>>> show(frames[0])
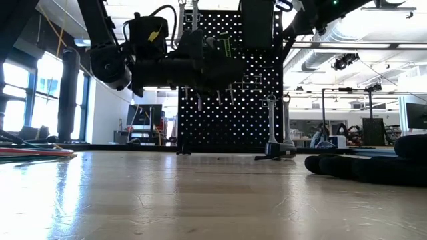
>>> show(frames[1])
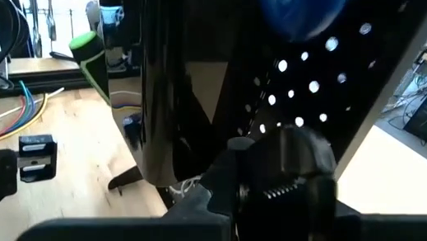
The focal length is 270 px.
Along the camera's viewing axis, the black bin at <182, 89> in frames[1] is 0.125 m out.
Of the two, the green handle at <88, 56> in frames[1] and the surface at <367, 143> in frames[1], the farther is the surface at <367, 143> in frames[1].
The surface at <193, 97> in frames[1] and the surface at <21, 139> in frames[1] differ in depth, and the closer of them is the surface at <193, 97> in frames[1].
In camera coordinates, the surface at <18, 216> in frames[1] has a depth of 0.400 m.
